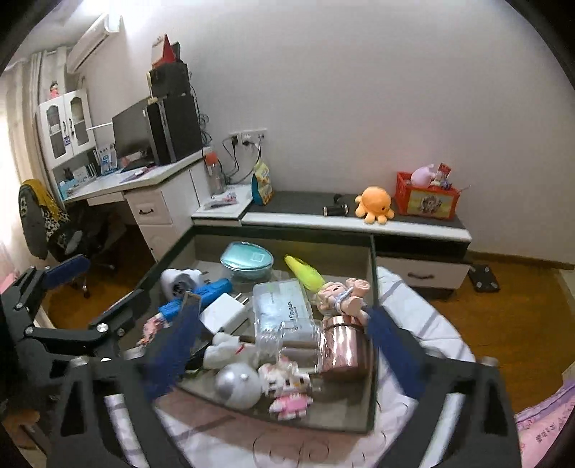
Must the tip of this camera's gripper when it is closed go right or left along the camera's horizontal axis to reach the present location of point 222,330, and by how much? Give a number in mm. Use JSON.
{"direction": "left", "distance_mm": 65}

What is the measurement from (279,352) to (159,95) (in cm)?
126.9

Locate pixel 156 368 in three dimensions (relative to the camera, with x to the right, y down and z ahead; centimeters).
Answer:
(-4.7, 4.5, 6.4)

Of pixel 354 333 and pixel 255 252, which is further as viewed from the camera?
pixel 255 252

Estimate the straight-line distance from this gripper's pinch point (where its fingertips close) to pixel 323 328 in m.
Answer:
0.08

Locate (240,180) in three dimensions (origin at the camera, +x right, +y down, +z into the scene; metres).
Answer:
(-0.264, -0.416, 1.331)

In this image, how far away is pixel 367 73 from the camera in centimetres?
79.7

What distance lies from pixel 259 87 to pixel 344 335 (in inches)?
48.93

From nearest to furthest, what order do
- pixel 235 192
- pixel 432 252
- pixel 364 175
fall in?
pixel 432 252 → pixel 364 175 → pixel 235 192

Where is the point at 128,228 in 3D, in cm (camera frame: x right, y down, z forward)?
(-174.5, -20.6, 206.0)

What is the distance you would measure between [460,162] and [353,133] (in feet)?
2.19

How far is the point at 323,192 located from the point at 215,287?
1.10 m

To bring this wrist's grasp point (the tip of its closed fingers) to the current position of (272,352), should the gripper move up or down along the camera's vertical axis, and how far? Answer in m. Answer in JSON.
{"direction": "down", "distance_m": 0.052}

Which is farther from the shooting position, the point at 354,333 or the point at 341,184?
the point at 341,184

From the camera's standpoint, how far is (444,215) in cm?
91.3

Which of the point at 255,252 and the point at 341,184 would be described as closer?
the point at 255,252

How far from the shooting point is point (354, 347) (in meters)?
0.17

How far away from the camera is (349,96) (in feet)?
2.96

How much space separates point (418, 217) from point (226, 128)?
1.17 meters

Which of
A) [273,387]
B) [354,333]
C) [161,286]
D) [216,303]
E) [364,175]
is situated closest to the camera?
[273,387]

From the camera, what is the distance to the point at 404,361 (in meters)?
0.07

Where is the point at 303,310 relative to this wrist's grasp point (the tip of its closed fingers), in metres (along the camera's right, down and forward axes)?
(0.020, 0.028, 0.090)

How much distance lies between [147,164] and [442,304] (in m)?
1.90

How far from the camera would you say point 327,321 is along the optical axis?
19.6 cm

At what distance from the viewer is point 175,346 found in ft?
0.26

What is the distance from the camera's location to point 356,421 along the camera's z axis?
14.2cm

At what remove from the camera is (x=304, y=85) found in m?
0.92
